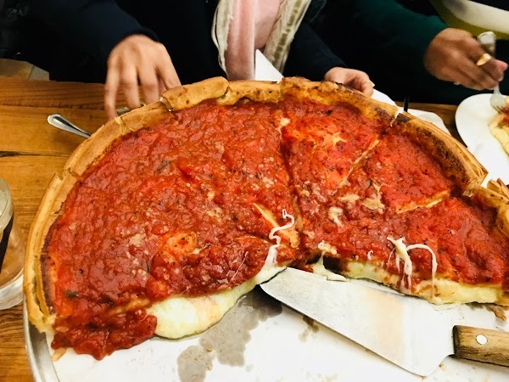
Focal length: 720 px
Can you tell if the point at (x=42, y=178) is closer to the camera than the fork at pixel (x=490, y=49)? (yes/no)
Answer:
Yes
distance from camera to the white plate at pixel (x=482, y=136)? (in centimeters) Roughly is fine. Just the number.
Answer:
100
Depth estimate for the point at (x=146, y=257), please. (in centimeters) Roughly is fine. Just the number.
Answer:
76
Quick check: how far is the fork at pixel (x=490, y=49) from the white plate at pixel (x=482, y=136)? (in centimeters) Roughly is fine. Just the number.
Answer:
14
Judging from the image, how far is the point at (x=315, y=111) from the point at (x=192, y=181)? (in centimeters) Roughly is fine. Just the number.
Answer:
19
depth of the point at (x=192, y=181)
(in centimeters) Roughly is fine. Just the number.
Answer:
82
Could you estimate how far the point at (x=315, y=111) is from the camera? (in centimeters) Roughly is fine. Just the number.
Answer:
91
